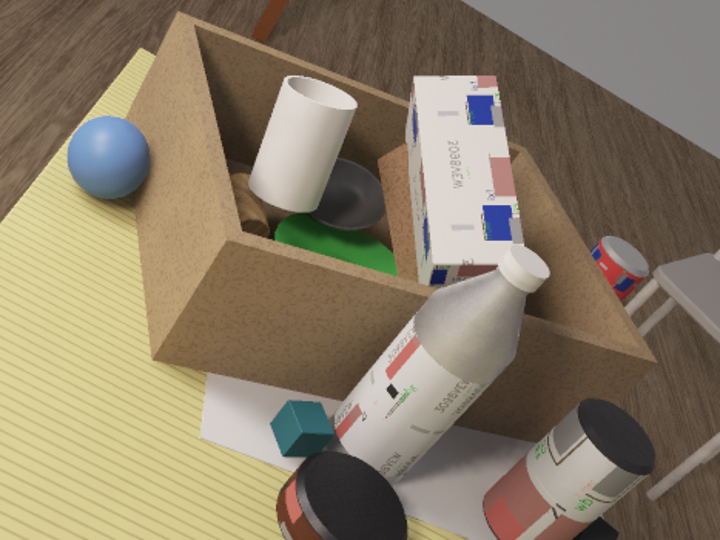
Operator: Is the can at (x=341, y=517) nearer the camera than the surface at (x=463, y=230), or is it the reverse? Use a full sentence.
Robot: Weighing the can at (x=341, y=517) against the surface at (x=463, y=230) for camera distance, the nearer is the can at (x=341, y=517).
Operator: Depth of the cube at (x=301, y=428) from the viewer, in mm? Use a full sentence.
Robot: The camera depth at the cube at (x=301, y=428) is 658 mm.
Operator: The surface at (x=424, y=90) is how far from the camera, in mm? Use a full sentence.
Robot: In camera coordinates, the surface at (x=424, y=90) has a depth of 790 mm.
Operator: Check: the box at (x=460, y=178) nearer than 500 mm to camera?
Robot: No
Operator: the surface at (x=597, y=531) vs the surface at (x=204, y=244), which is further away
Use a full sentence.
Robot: Measured from the camera, the farther of the surface at (x=597, y=531) and the surface at (x=204, y=244) is the surface at (x=597, y=531).
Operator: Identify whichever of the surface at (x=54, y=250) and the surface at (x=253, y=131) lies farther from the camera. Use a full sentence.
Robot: Between the surface at (x=54, y=250) and the surface at (x=253, y=131), the greater distance from the camera belongs to the surface at (x=253, y=131).
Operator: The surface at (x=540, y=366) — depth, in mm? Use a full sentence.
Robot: Seen from the camera, the surface at (x=540, y=366) lies at a depth of 780 mm.
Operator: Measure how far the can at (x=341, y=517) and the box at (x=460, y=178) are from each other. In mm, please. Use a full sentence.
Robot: The estimated distance from the box at (x=460, y=178) to the can at (x=341, y=517) is 277 mm.
